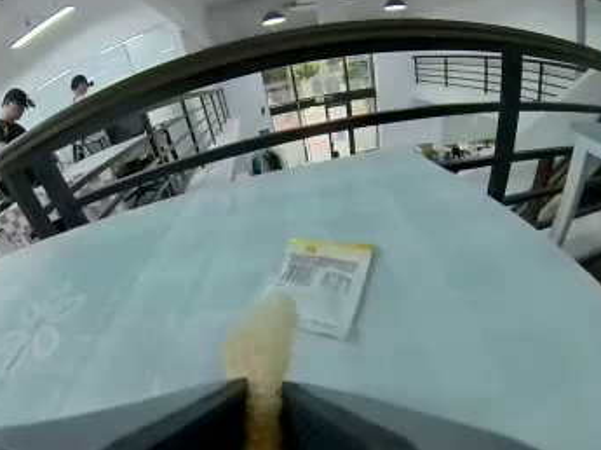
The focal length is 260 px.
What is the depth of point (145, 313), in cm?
25.6
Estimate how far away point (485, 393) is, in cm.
12.4
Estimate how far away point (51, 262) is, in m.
0.421
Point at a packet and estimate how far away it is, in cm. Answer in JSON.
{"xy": [328, 283], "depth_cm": 22.5}
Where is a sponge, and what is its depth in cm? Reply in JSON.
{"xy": [260, 379], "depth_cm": 10.2}
